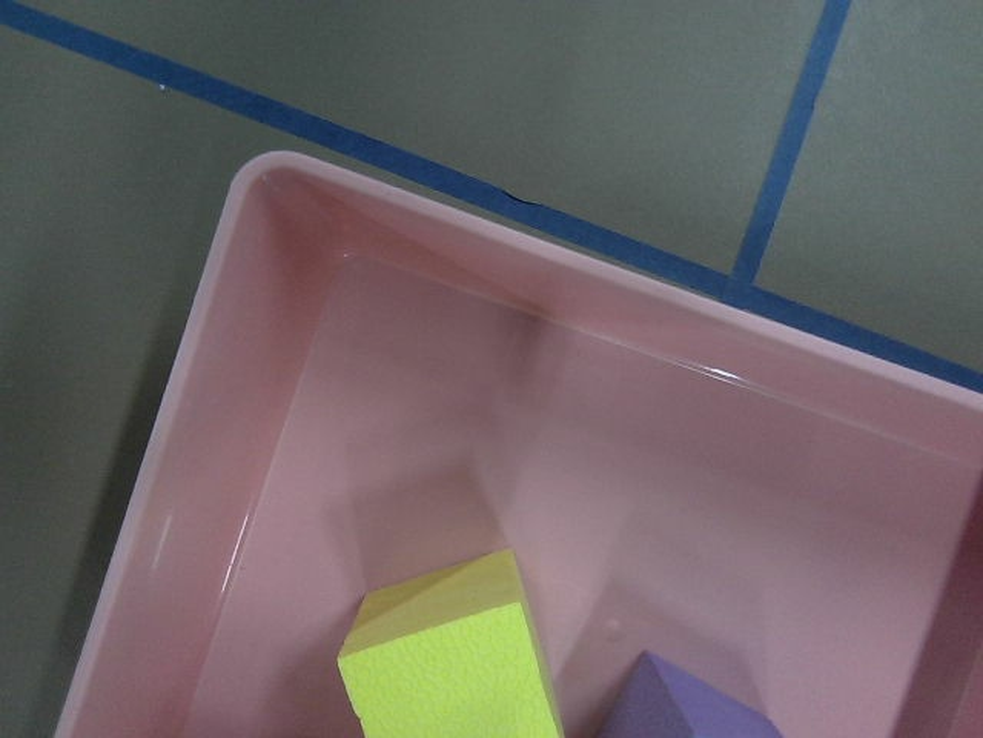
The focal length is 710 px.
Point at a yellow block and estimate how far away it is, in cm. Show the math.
Pixel: (447, 663)
Edge pixels: (347, 695), (537, 641)
Size in pixels = √((537 − 347)² + (695 − 641)²) = 198 px
Actual size ≈ 6.3 cm
Distance from the camera = focal length × actual size / size in pixels = 710 × 6.3 / 198 = 22.6 cm
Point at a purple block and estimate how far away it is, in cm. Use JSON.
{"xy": [691, 712], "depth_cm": 24.9}
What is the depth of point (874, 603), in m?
0.29
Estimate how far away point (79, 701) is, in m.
0.19
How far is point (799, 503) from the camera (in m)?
0.29
